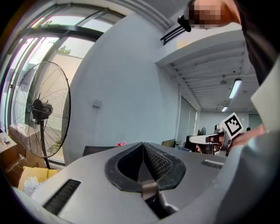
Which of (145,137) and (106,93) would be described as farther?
(145,137)

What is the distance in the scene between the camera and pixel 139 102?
41.51 inches

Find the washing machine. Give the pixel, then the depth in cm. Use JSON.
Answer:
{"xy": [94, 150], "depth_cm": 41.7}

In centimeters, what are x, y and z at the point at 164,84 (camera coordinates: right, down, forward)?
(55.0, -64.5, 147.0)

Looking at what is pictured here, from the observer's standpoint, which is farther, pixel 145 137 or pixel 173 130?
pixel 173 130

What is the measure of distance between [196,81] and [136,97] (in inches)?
89.68

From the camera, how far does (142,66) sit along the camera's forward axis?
108.4 centimetres

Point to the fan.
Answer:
(37, 110)

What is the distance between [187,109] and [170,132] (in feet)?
6.558

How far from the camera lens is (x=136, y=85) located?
3.316 feet

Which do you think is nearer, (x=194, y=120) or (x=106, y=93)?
(x=106, y=93)

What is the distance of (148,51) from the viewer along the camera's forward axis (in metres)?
1.175

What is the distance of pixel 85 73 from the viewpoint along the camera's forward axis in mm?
589

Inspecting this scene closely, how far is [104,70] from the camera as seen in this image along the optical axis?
724 mm

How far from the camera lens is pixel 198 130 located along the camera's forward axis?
4.138 metres

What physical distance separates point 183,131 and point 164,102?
204.4 cm

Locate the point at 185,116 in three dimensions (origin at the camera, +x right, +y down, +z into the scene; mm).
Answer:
(1988, 217, 2691)

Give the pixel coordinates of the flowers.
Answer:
[121, 144]

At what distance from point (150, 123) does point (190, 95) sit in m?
2.501

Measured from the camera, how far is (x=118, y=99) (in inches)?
33.58
